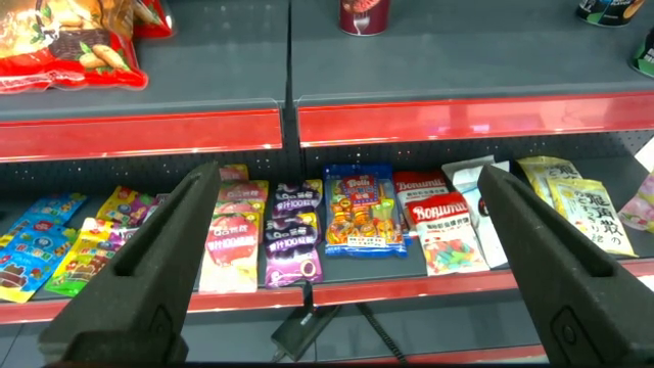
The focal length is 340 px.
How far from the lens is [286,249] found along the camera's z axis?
2.063ft

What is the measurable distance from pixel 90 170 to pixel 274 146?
67.8 cm

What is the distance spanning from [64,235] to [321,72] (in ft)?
2.308

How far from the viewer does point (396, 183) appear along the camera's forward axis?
0.739 meters

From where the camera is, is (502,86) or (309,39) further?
(309,39)

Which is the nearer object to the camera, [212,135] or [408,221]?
[212,135]

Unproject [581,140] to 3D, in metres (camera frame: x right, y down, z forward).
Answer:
(0.596, -0.122, 0.771)

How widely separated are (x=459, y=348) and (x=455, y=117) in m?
0.771

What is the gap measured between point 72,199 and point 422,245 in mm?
805

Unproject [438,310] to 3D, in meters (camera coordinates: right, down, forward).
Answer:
(0.314, 0.331, 0.932)

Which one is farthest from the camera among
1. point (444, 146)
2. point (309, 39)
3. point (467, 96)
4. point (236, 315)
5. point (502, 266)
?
point (236, 315)

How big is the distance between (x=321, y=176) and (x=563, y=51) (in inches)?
19.56

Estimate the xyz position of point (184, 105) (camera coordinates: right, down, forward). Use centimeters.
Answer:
(-13.5, -8.2, 31.4)

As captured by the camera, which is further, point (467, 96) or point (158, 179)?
point (158, 179)

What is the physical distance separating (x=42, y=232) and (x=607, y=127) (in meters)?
0.990

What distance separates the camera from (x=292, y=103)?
1.080 feet

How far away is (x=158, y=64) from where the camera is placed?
1.217 feet

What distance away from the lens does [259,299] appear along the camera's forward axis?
60.2 centimetres

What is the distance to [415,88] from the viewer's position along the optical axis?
323mm

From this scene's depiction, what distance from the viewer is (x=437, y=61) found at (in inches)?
14.24

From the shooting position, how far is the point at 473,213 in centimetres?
65.8

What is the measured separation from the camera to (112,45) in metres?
0.335

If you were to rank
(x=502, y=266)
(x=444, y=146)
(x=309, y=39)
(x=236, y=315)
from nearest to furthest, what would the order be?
(x=309, y=39)
(x=502, y=266)
(x=444, y=146)
(x=236, y=315)
